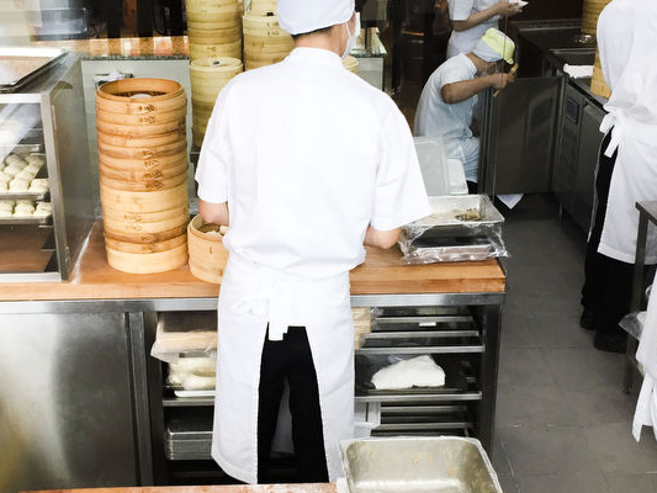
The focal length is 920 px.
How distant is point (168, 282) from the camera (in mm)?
2631

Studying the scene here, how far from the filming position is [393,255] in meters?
2.76

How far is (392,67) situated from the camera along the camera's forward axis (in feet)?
18.7

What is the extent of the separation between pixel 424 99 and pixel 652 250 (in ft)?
4.44

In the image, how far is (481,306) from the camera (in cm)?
274

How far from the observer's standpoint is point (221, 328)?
240 cm

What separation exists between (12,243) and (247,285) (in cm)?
93

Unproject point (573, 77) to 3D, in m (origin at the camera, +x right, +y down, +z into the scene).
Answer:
(1.30, -0.90, 4.93)

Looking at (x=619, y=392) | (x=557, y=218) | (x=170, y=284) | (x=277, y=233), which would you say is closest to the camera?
(x=277, y=233)

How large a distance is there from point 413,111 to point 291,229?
357 centimetres

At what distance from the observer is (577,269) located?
15.9ft

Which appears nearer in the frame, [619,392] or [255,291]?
[255,291]

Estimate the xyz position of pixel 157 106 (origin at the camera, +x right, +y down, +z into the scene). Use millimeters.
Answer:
(-466, -380, 2478)

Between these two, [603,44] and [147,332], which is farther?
[603,44]

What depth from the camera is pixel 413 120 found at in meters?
5.41

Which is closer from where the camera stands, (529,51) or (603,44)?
(603,44)

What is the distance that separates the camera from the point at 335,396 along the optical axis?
2.43m

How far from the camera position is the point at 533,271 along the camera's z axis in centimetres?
483

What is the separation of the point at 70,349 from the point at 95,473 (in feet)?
1.43

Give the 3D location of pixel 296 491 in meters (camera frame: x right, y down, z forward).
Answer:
(-0.07, 0.50, 1.90)

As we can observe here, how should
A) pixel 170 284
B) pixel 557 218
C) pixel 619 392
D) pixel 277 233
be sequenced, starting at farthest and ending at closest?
pixel 557 218 > pixel 619 392 > pixel 170 284 > pixel 277 233

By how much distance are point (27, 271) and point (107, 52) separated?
2.01m

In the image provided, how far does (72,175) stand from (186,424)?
85 cm
